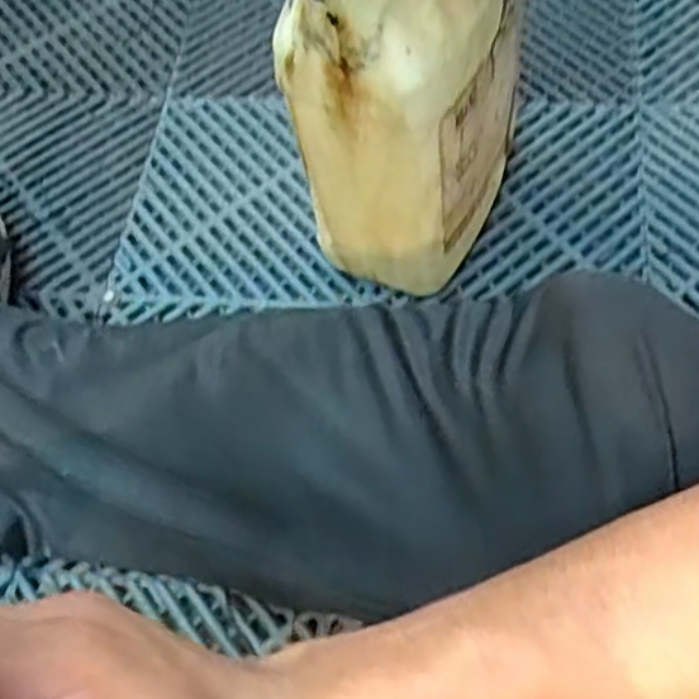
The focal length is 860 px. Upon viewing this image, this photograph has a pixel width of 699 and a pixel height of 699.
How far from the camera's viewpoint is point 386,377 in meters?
0.413

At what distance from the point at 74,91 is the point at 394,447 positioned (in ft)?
1.647

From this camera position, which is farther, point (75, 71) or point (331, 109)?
point (75, 71)

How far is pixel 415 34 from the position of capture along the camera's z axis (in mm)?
403

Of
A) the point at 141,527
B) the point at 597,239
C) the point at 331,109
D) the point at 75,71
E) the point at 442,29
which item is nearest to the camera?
the point at 442,29

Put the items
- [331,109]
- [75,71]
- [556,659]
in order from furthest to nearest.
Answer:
1. [75,71]
2. [331,109]
3. [556,659]

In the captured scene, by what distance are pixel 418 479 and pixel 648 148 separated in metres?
0.373

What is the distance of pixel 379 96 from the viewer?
428mm

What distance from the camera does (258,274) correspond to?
2.108 ft

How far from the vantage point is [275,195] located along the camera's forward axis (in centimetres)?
66.6

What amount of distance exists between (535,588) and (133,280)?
448mm

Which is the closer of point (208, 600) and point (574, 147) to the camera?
point (208, 600)

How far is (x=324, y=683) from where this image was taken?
27.6 cm

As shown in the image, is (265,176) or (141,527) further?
(265,176)

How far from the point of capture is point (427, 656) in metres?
0.275

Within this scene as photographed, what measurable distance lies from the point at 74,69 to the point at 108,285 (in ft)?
0.769

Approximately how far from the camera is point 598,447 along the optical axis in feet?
1.142

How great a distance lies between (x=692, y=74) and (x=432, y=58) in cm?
35.7

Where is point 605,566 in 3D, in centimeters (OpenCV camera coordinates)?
(8.4, 7.0, 27.9)

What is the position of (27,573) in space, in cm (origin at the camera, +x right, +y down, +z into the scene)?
(-19.7, 13.7, 55.7)

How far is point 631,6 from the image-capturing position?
69.9 centimetres

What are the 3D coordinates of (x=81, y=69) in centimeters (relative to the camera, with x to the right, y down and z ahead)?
(-23.4, -24.7, 75.9)

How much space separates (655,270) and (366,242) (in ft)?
0.688
